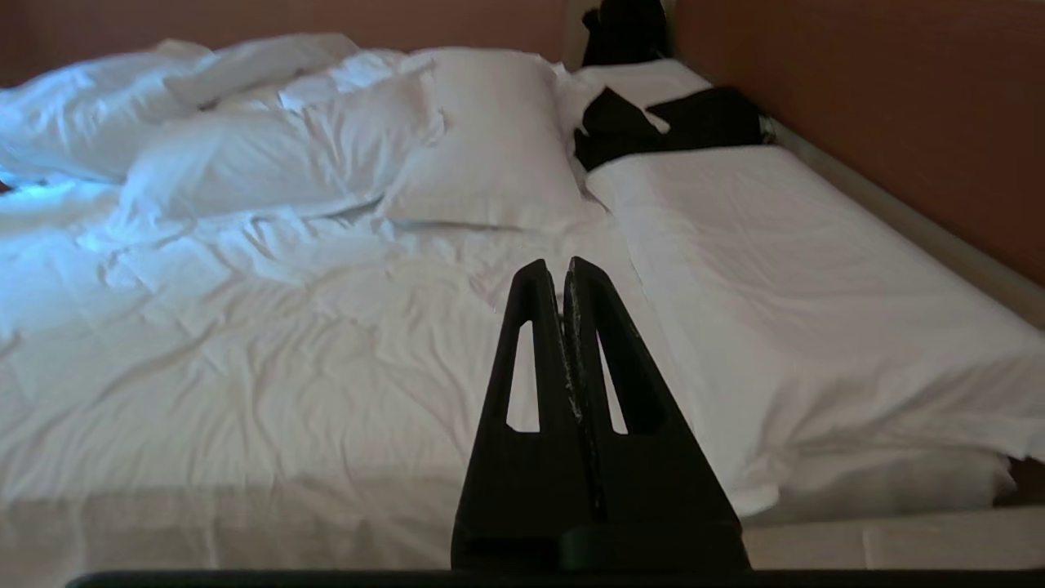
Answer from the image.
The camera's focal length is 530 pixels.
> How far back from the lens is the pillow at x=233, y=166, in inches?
46.0in, roughly.
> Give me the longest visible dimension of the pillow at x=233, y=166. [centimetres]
Approximately 73.6cm.
